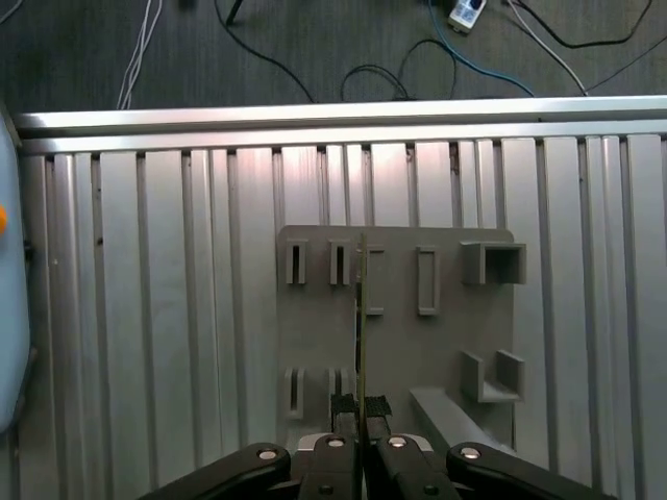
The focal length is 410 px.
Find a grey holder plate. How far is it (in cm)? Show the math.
Pixel: (438, 345)
Opposite edges: (279, 335), (511, 335)
Size in pixels = 511 - 279 = 232 px
Real size ≈ 20.3 cm
Depth = focal length × real size / size in pixels = 410 × 20.3 / 232 = 35.9 cm
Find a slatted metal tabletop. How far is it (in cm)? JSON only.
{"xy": [156, 313], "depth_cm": 36.0}
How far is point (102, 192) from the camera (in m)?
0.361
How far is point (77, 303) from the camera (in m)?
0.358
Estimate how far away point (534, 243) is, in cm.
37.2
